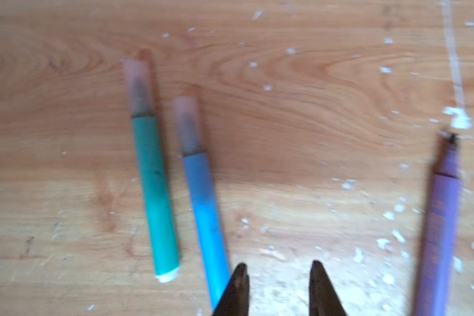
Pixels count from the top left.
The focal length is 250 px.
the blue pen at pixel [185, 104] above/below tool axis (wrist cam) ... 3.0 cm up.
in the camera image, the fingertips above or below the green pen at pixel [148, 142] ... Below.
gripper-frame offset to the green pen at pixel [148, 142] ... 7.9 cm left, 1.1 cm up, 8.0 cm forward.
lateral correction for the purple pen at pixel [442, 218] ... 10.5 cm right.
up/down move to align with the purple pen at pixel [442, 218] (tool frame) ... 2.5 cm down.
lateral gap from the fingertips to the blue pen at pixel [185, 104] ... 5.7 cm left.
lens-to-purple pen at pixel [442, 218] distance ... 15.3 cm.
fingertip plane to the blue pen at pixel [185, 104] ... 9.5 cm.
